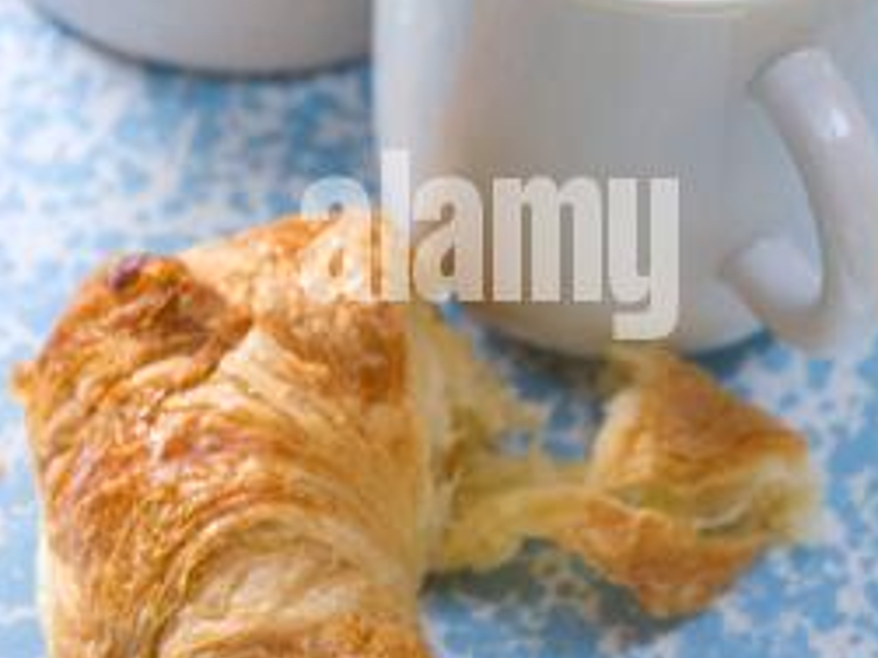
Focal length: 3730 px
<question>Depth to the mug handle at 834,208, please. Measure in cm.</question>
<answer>Roughly 54.9 centimeters.</answer>
